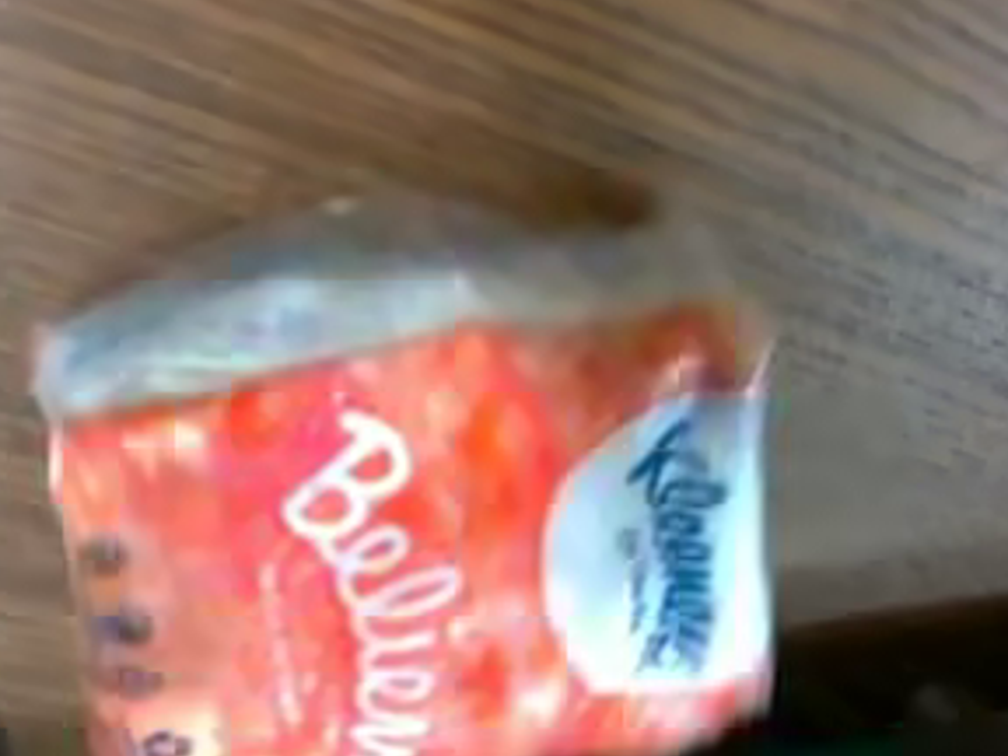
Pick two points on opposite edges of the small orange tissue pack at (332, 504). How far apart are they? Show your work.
Real size ≈ 6.7 cm
Opposite edges: (65, 542), (765, 444)
Size in the image = √((765 - 65)² + (542 - 444)²) = 707 px
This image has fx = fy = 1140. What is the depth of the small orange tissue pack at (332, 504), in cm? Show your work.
Distance from the camera = focal length × real size / size in the image = 1140 × 6.7 / 707 = 10.8 cm
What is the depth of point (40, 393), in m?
0.101
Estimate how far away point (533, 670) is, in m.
0.116
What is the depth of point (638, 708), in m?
0.122
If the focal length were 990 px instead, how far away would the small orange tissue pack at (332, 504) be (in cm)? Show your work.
Distance from the camera = focal length × real size / size in the image = 990 × 6.7 / 707 = 9.4 cm
